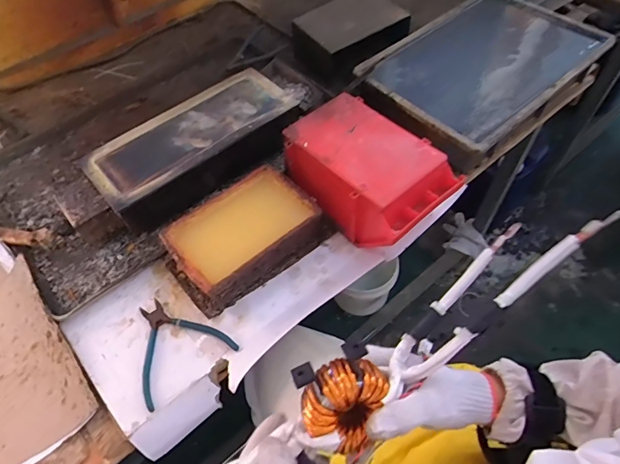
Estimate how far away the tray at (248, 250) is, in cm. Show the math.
Edge pixels: (179, 283), (309, 195)
Physical size across the view ≈ 23.0 cm
Size in the image = √((309 - 179)² + (283 - 195)²) = 157 px
Focal length ≈ 420 px
Depth = focal length · physical size / size in the image = 420 · 23.0 / 157 = 61.5 cm
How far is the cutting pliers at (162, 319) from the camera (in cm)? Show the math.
Edge pixels: (155, 299), (154, 409)
Physical size across the view ≈ 14.8 cm
Size in the image = √((155 - 154)² + (409 - 299)²) = 110 px
Depth = focal length · physical size / size in the image = 420 · 14.8 / 110 = 56.5 cm
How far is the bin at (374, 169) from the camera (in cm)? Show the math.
Edge pixels: (309, 112), (417, 224)
Physical size across the view ≈ 23.3 cm
Size in the image = √((417 - 309)² + (224 - 112)²) = 156 px
Depth = focal length · physical size / size in the image = 420 · 23.3 / 156 = 62.7 cm
